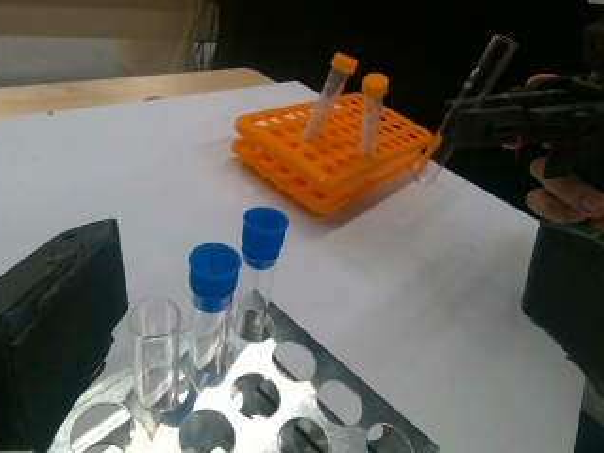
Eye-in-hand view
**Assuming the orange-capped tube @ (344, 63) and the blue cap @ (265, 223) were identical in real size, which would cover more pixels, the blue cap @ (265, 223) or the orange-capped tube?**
The blue cap.

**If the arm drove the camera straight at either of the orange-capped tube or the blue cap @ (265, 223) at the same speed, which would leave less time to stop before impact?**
The blue cap.

